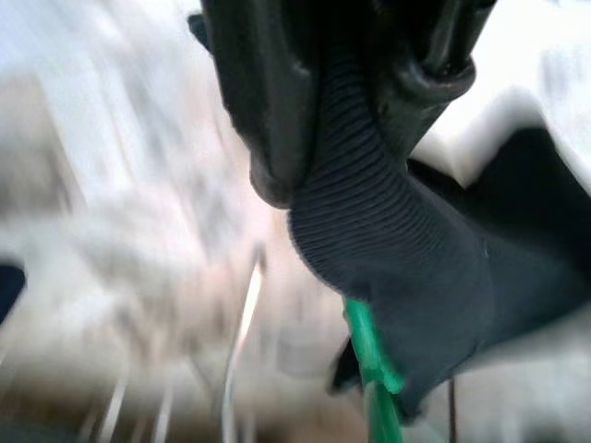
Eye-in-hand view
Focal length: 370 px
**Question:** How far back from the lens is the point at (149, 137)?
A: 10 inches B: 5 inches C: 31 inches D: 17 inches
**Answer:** C

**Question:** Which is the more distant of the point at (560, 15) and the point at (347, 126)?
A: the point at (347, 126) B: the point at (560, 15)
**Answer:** B

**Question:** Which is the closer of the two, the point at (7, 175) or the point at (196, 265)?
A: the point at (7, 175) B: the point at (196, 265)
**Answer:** A

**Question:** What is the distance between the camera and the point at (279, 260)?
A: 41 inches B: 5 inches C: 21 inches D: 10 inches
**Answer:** A

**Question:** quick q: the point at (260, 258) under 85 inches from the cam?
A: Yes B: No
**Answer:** A

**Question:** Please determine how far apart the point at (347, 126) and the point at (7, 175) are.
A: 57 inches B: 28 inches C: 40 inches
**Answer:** C

